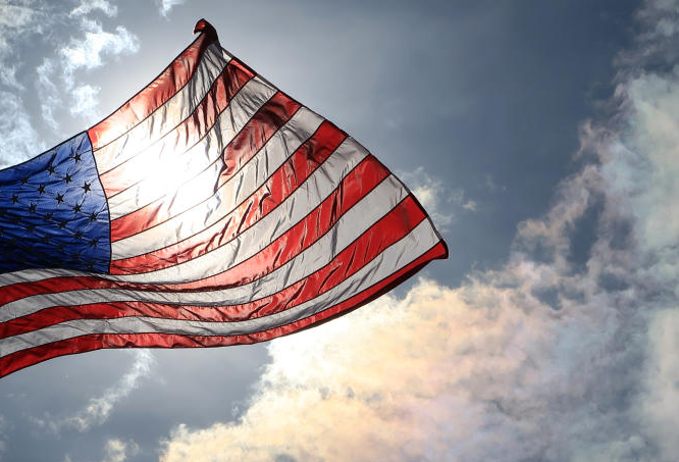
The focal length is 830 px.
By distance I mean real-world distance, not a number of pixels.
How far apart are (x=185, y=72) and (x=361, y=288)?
3.52m

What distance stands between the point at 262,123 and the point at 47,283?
130 inches

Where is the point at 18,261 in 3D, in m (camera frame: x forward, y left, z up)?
(9.16, 3.63, -0.35)

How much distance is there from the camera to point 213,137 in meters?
10.4

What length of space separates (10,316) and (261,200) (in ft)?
10.8

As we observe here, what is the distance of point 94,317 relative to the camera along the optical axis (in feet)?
31.3

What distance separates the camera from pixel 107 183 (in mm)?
10027

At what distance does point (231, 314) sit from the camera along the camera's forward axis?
9.89m

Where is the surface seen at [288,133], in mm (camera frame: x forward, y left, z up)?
(10556, 655, 1249)

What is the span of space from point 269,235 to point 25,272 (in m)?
2.93

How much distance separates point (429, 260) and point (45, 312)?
15.3 feet

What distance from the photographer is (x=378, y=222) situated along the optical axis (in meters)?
10.5

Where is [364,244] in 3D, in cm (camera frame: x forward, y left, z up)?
(1037, -31, -16)

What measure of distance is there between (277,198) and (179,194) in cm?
123

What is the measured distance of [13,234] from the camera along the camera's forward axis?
9.18 meters

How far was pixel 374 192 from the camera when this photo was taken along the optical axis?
34.6 feet

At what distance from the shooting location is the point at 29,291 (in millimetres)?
9286

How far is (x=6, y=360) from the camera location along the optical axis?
29.9ft
